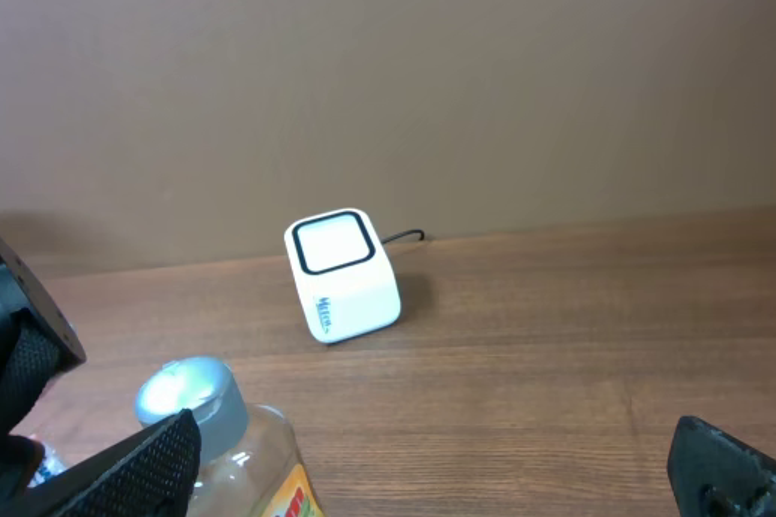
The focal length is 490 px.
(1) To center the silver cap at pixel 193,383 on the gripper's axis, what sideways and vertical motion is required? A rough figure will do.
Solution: 8cm to the left and 3cm down
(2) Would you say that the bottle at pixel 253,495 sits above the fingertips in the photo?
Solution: no
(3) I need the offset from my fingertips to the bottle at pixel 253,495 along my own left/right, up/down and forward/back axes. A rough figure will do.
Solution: 6cm to the left, 7cm down and 5cm forward
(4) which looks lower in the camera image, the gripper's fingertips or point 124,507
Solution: point 124,507
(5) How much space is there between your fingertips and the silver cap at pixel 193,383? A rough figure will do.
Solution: 10cm
